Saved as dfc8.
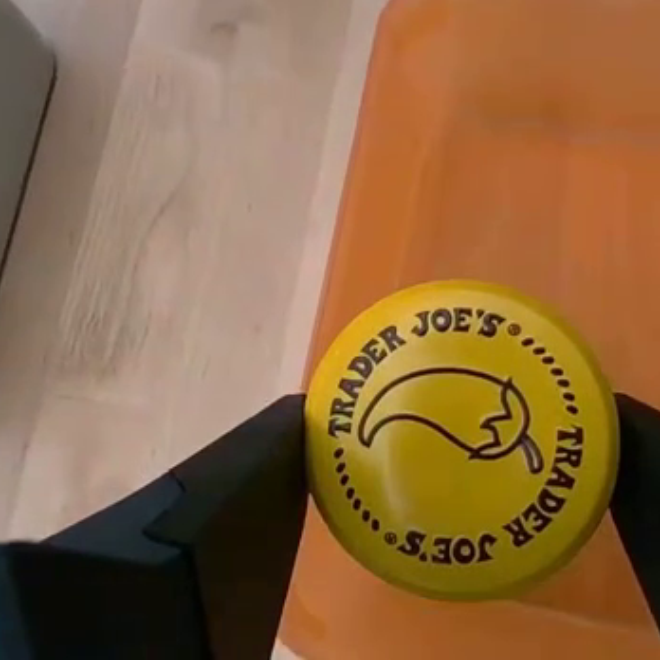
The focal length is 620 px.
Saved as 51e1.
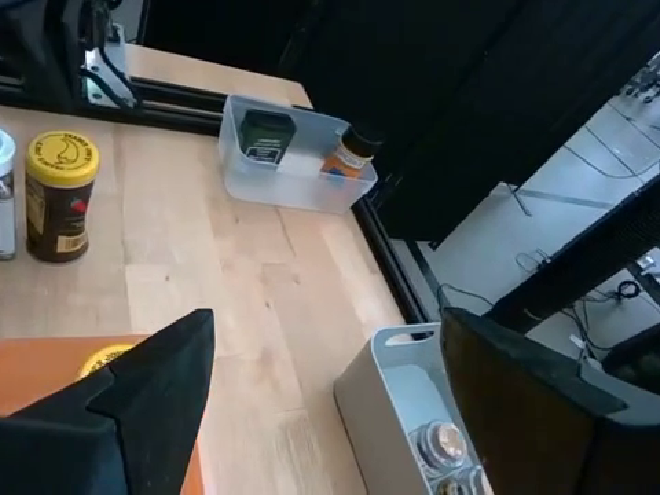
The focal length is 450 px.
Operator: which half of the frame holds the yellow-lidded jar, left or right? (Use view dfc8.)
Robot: right
